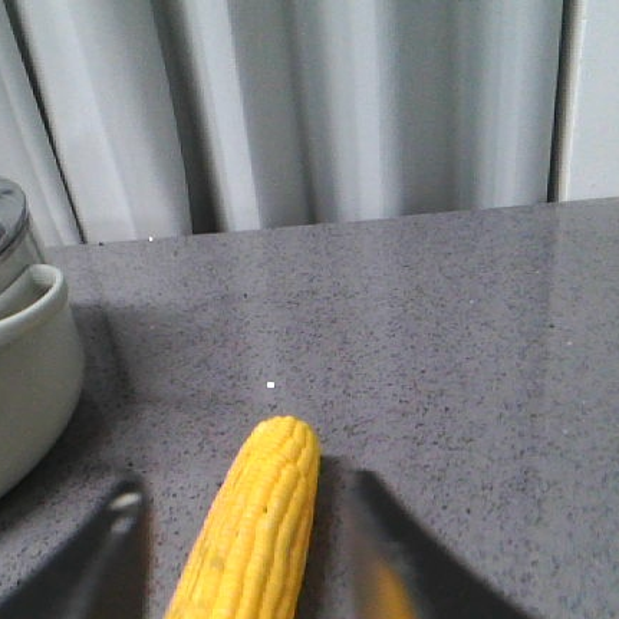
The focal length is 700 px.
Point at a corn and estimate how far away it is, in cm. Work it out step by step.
Pixel: (247, 568)
Edges: (192, 545), (305, 575)
Apparent size = sqrt((305 - 192)^2 + (575 - 545)^2) = 117 px
Actual size: about 5.0 cm
Distance = focal length * actual size / apparent size = 700 * 5.0 / 117 = 29.9 cm
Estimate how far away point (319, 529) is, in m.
0.36
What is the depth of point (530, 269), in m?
0.54
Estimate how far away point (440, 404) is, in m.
0.42
